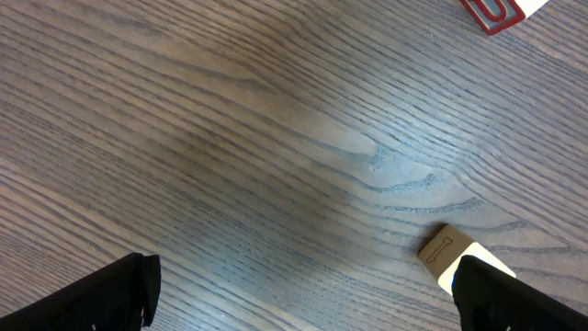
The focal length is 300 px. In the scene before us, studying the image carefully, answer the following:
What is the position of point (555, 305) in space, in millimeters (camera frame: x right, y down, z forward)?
(55, 30, 63)

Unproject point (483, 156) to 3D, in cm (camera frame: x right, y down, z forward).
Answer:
(11.2, -0.6, 17.6)

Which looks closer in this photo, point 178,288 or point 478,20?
point 478,20

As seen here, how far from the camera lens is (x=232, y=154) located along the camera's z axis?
0.604 feet

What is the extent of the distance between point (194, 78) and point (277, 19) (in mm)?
61

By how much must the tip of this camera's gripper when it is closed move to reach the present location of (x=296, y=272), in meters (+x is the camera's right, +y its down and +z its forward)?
(0.002, 0.034, 0.095)

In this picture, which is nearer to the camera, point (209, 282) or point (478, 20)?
point (478, 20)

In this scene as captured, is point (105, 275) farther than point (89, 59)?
No

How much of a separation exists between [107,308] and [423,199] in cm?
16.5

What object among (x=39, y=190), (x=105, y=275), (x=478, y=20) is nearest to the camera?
(x=105, y=275)

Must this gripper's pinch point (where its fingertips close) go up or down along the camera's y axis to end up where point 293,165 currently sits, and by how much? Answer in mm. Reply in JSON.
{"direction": "up", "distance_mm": 35}

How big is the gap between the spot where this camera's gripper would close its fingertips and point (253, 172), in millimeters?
97

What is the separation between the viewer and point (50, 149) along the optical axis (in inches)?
7.47

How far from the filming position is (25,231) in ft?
0.646

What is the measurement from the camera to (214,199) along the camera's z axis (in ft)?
0.615

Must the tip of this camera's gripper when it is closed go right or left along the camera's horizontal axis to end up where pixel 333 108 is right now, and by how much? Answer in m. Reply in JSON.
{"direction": "right", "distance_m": 0.024}

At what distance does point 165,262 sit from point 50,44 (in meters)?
0.154

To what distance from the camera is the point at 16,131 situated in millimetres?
190

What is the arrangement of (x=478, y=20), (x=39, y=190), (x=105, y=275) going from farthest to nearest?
(x=39, y=190), (x=478, y=20), (x=105, y=275)

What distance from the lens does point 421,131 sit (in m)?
0.177

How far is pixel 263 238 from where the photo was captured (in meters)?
0.189

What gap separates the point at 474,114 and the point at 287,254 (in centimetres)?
14.1

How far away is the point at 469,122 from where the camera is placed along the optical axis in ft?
0.573

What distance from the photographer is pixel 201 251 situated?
7.56 inches

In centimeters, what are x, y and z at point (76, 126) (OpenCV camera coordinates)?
(-13.8, -2.5, 18.7)

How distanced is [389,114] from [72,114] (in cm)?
19.7

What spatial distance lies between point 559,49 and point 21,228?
13.80 inches
